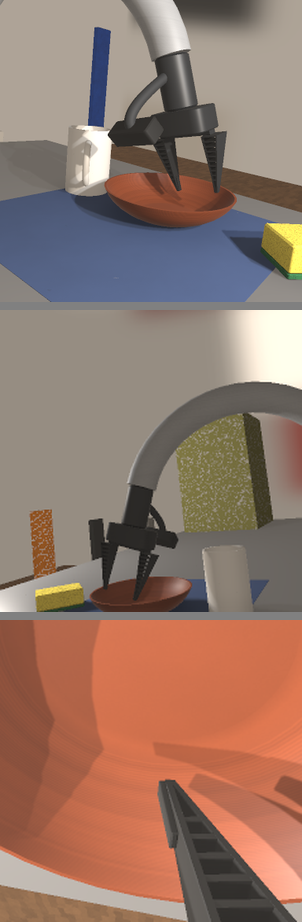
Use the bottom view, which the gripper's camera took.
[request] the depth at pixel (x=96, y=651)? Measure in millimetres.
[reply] ~123 mm
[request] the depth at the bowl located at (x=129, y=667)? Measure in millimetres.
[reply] ~126 mm
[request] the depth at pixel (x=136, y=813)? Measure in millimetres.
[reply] ~165 mm
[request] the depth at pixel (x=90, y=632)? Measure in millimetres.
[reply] ~118 mm
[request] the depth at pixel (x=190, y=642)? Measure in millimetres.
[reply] ~117 mm
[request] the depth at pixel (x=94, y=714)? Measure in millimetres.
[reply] ~143 mm
